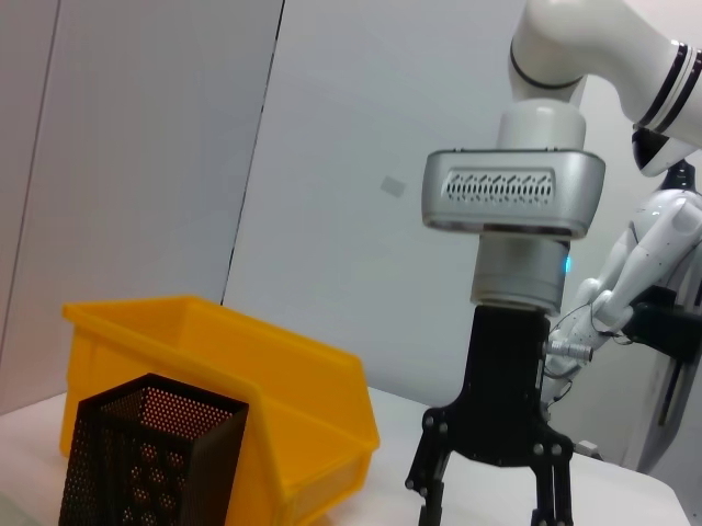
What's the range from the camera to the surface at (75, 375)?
49.8 centimeters.
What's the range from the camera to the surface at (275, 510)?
41.1 centimeters.
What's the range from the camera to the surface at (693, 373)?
187.8 centimeters.
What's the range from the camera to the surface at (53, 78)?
52.5 centimeters.
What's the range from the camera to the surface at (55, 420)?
57.6 centimeters.
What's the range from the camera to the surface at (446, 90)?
84.6 centimeters.
